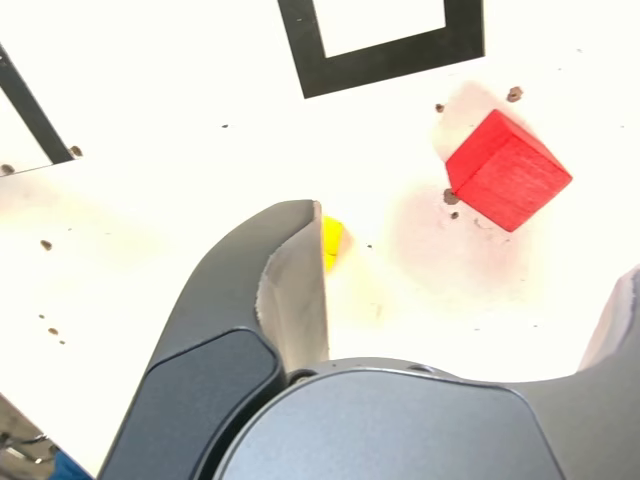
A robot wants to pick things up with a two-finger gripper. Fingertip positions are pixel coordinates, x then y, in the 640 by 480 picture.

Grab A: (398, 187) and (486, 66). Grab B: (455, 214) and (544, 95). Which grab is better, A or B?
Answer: B

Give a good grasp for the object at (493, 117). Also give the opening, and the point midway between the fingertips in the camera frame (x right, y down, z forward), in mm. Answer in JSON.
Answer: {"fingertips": [[436, 193], [566, 129]], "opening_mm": 72, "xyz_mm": [99, -42, 214]}

